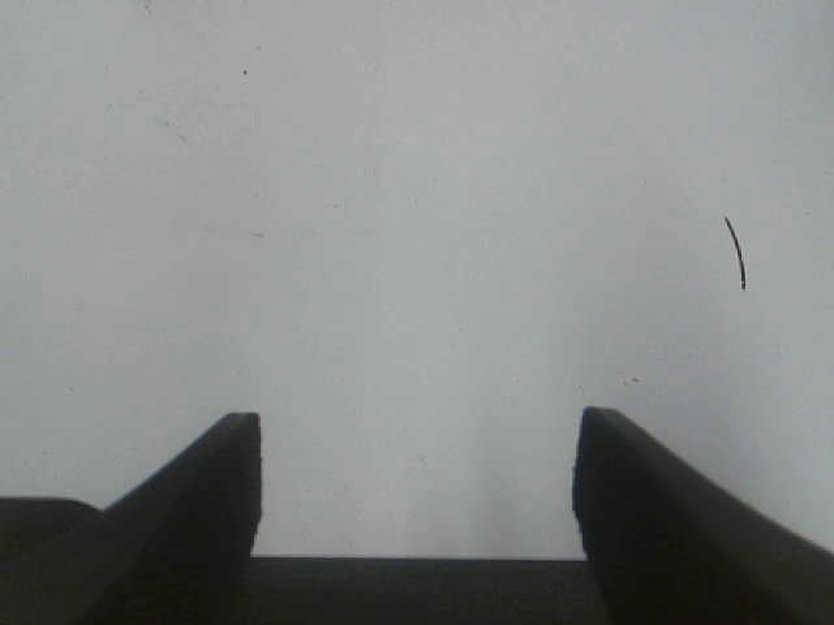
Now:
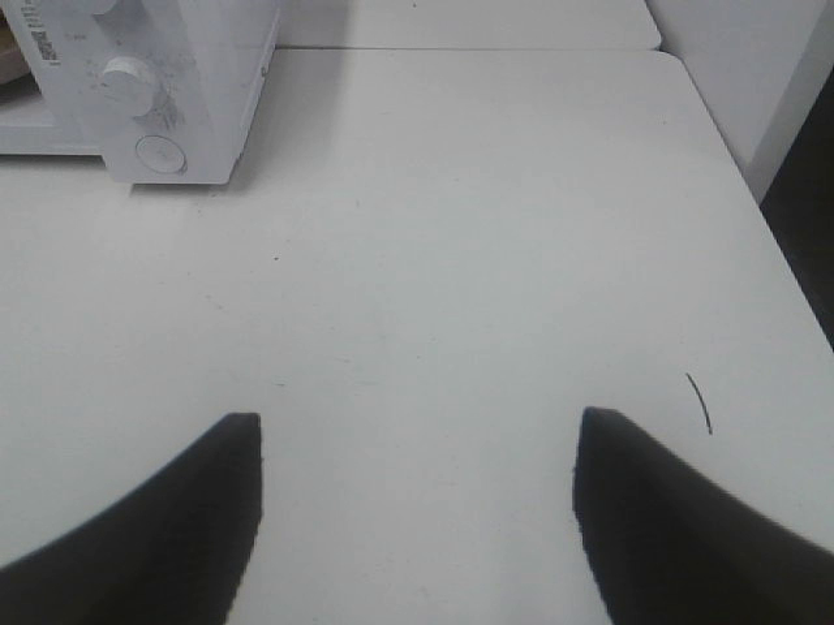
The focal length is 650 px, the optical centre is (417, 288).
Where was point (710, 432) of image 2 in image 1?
[743, 287]
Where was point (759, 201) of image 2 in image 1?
out of view
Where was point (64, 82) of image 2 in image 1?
out of view
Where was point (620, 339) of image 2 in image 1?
[653, 175]
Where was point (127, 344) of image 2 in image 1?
[78, 183]
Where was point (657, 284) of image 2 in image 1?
[702, 104]
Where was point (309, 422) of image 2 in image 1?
[295, 278]
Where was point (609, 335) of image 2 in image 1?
[639, 170]
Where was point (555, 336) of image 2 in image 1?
[577, 173]
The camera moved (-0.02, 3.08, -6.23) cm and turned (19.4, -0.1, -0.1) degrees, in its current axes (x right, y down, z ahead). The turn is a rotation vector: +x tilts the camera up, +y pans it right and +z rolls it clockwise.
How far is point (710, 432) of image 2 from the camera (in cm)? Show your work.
Match in image 1: (743, 287)
Lens distortion: small
Corrected for the turn = (743, 287) rotated by (-19.4, 0.1, 0.1) degrees = (764, 517)
Parallax in y = 517 - 432 = 85 px
Pixels from centre = 517 - 288 = 229 px
Depth = (focal length · move down - pixels from centre · move ahead) / parallax = (650 · 3.08 - 229 · (-6.23)) / 85 = (2002 - (-1426.67)) / 85 = 3428.67 / 85 = 40.3 cm
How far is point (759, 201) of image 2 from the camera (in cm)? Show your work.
Match in image 1: out of view, so can't triangulate
Depth ≈ 57.7 cm
